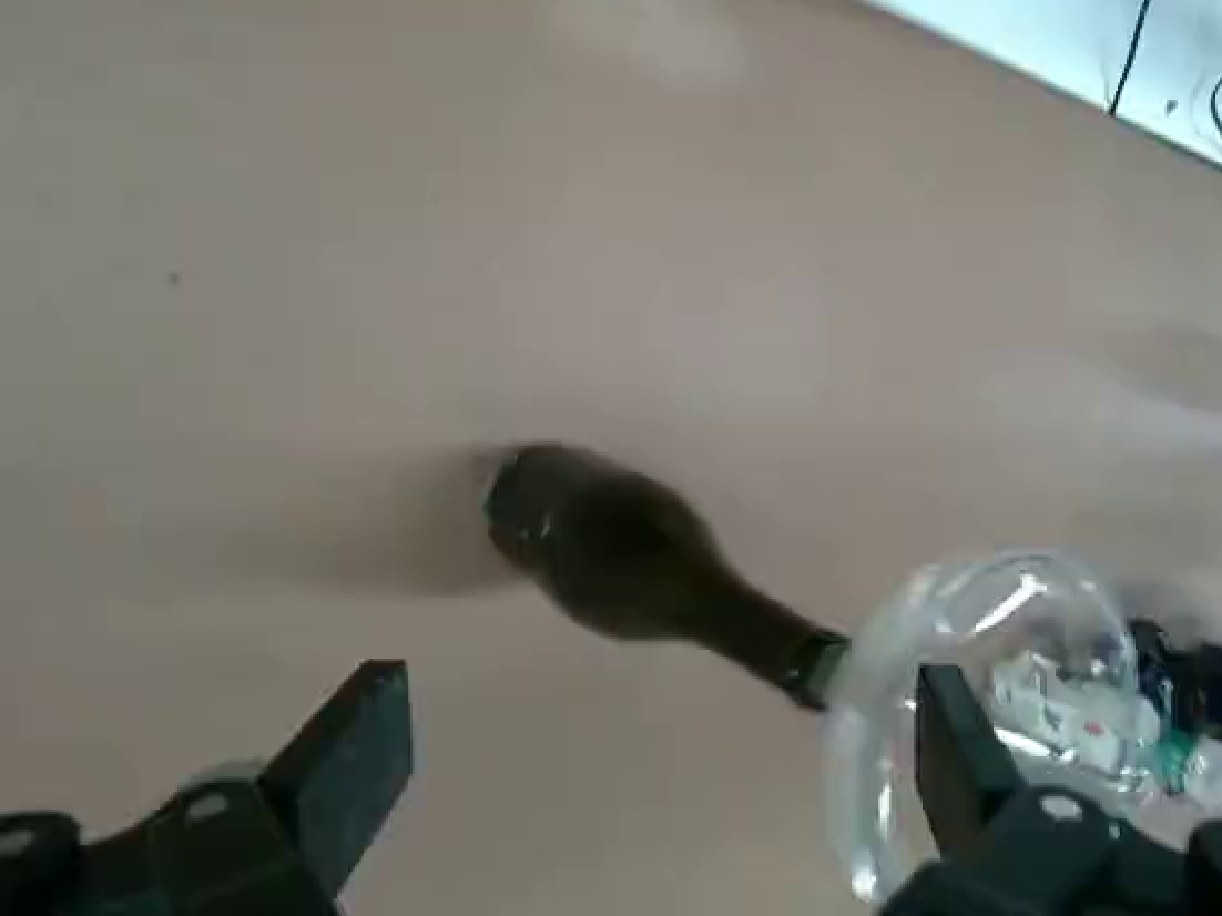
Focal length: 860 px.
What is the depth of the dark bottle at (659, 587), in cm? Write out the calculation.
True size ≈ 6.3 cm
Opposite edges: (638, 637), (693, 511)
Size in pixels = √((693 − 638)² + (637 − 511)²) = 137 px
Distance = focal length × true size / size in pixels = 860 × 6.3 / 137 = 39.5 cm
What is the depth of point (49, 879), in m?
0.090
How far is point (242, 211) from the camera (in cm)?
45.1
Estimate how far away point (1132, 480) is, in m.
0.851
